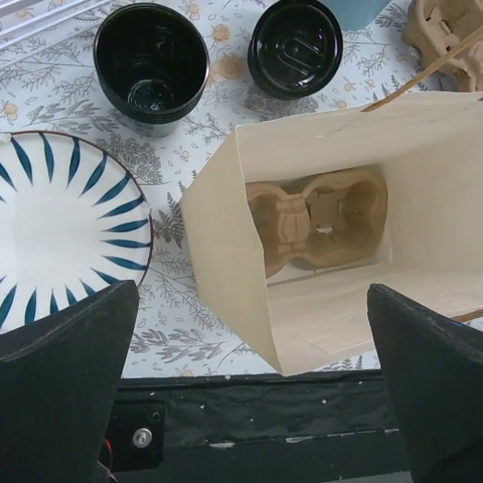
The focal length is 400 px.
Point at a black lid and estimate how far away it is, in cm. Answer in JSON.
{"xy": [297, 39], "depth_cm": 39.1}
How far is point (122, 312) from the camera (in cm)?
13.4
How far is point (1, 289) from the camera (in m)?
0.376
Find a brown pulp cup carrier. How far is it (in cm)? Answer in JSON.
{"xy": [328, 225], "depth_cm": 46.2}
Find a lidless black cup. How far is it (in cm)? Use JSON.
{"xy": [149, 52], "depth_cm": 35.0}
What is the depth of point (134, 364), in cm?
41.5
